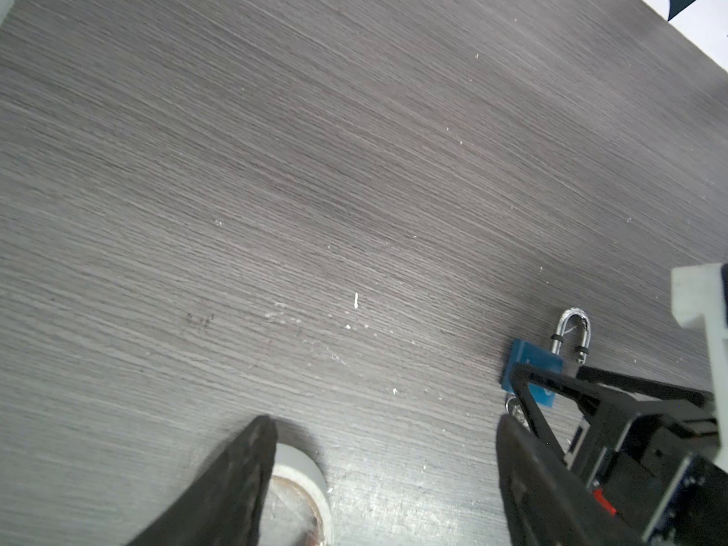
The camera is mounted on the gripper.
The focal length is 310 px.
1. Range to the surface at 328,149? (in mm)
approx. 218 millimeters
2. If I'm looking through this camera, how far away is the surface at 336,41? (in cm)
approx. 22.1 centimeters
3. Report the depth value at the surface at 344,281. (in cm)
approx. 21.8 centimeters
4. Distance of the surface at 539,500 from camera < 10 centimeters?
yes
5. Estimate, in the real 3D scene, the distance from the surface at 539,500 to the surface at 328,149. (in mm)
approx. 209 millimeters
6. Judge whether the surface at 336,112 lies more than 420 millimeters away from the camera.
no
